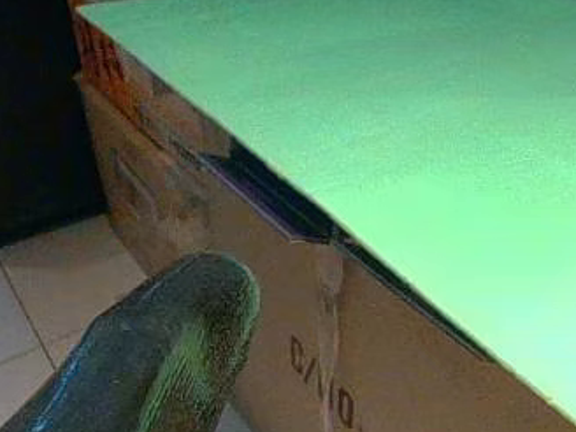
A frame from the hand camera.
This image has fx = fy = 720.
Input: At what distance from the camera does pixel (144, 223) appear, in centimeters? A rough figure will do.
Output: Roughly 106 centimeters.
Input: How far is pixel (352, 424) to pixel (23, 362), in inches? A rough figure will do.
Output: I get 23 inches.
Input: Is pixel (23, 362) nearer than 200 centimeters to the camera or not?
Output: Yes
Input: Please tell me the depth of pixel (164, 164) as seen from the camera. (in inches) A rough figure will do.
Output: About 35 inches.
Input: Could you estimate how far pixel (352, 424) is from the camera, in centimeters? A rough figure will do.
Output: Maybe 65 centimeters.
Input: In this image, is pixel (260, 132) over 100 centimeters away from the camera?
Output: No
